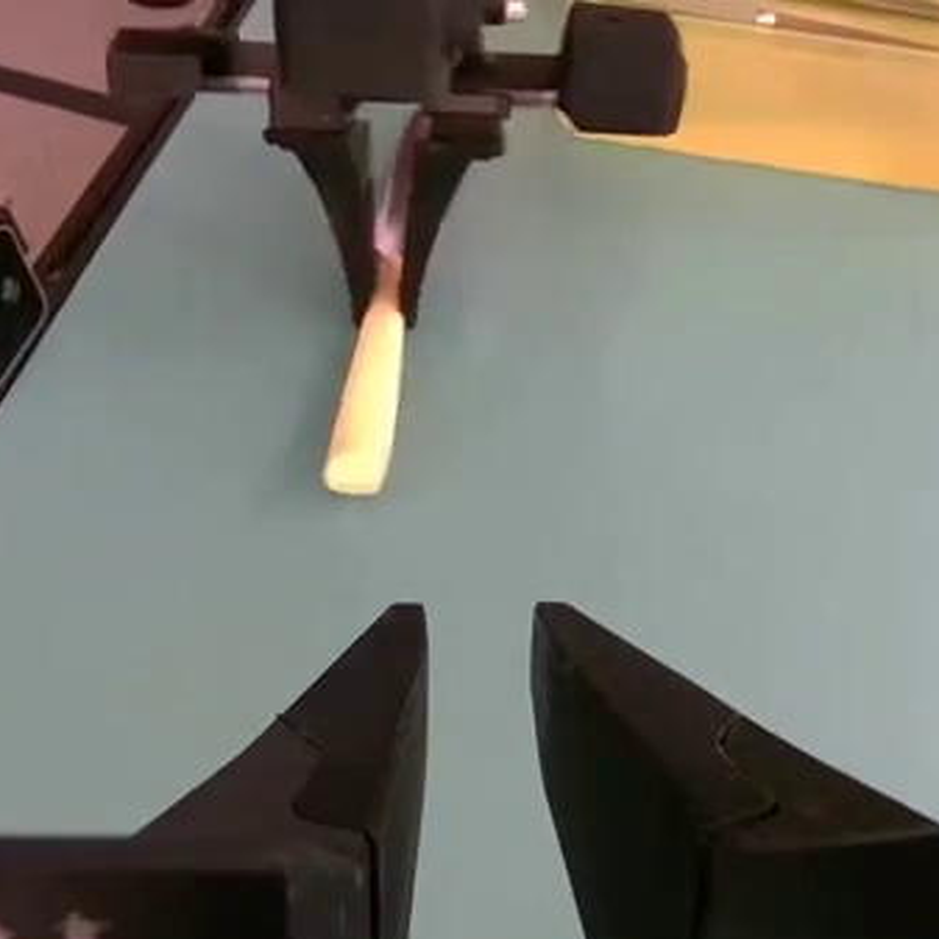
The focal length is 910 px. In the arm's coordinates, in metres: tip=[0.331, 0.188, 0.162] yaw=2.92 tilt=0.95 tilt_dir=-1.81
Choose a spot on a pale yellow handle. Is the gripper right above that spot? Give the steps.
Pale yellow handle: pixel (358, 455)
Going straight down, the gripper lands at: (439, 901)
Error right in the picture ≈ -0.024 m
Error up in the picture ≈ 0.128 m
Picture right, in the arm's axes = (cos(yaw), sin(yaw)) = (cos(2.92), sin(2.92)) = (-0.976, 0.220)
Picture up, in the arm's axes = (-sin(yaw), cos(yaw)) = (-0.220, -0.976)
Move = error right × picture right + error up × picture up = -0.024 × (-0.976, 0.220) + 0.128 × (-0.220, -0.976) = (-0.005, -0.130) m
Goal = tip + move = (0.331, 0.188) + (-0.005, -0.130) = (0.326, 0.058) m
Distance to move = √((-0.005)² + (-0.130)²) = 0.130 m
Lined up (within 0.02 m)? 0.130 ≥ 0.02, so no
